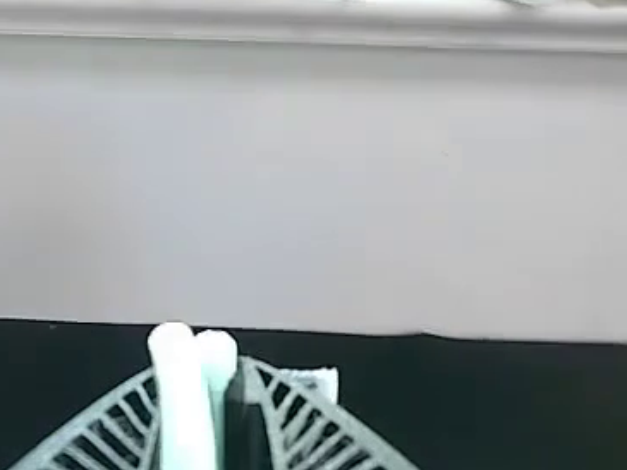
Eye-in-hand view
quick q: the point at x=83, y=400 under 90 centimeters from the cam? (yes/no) Yes.
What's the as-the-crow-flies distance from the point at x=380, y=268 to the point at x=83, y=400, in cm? About 23 centimeters apart.
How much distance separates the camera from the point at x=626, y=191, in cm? Its depth is about 51 centimeters.
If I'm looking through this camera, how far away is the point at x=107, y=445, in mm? I'd estimate 108 millimeters.
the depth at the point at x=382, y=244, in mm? I'd estimate 540 millimeters.
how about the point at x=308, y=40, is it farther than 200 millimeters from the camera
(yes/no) Yes.
